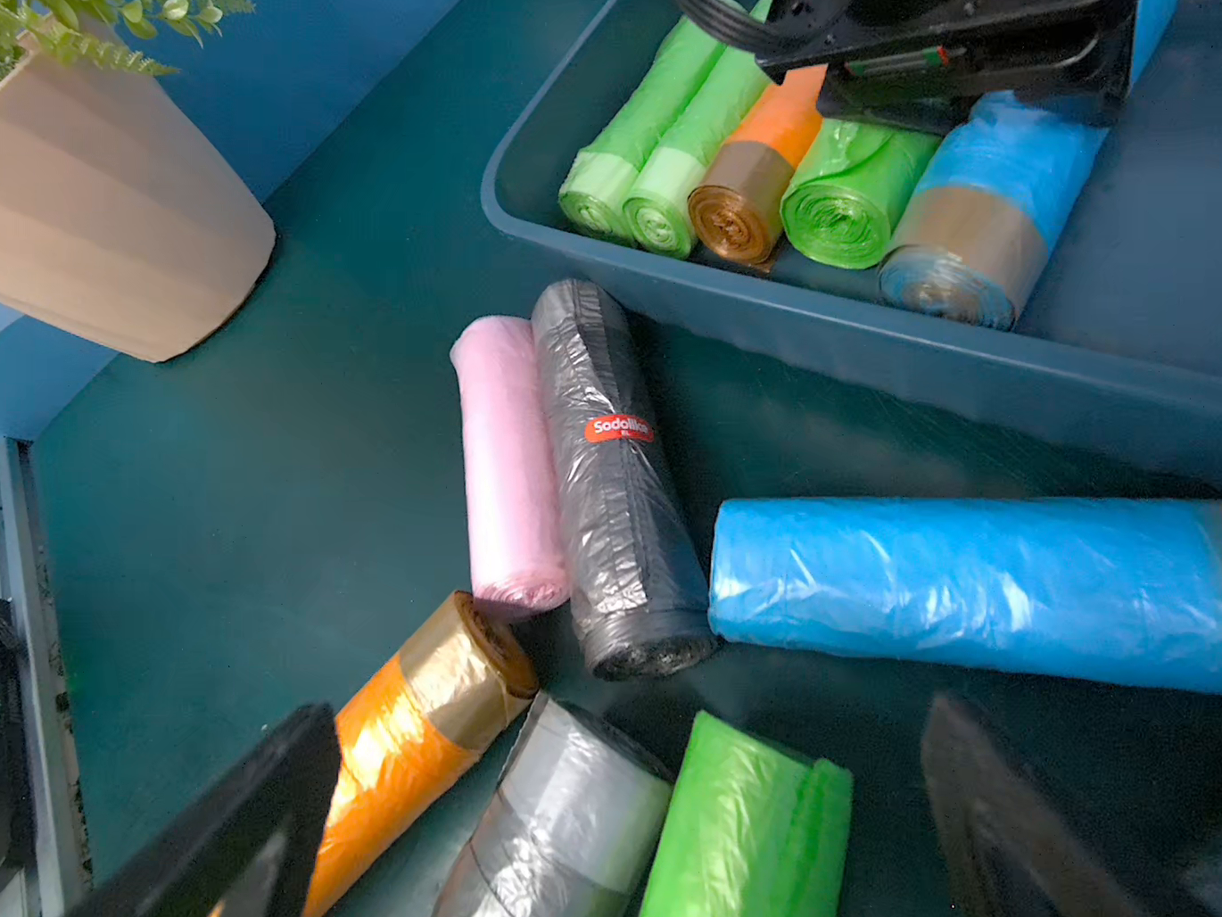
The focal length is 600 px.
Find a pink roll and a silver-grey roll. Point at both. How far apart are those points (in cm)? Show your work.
Pink roll: pixel (508, 464), depth ≈ 24.9 cm
Silver-grey roll: pixel (555, 834), depth ≈ 16.6 cm
Gap in the image plane ≈ 9.3 cm
Depth gap = 24.9 - 16.6 = 8.3 cm
Total distance = sqrt(gap in the image plane^2 + depth gap^2) = sqrt(9.3^2 + 8.3^2) = 12.5 cm
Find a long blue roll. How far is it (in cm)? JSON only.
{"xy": [980, 593], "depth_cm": 15.5}
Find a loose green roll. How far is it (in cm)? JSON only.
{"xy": [742, 842], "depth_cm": 15.0}
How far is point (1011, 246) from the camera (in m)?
0.195
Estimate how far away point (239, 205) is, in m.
0.497
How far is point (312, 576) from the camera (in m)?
0.312
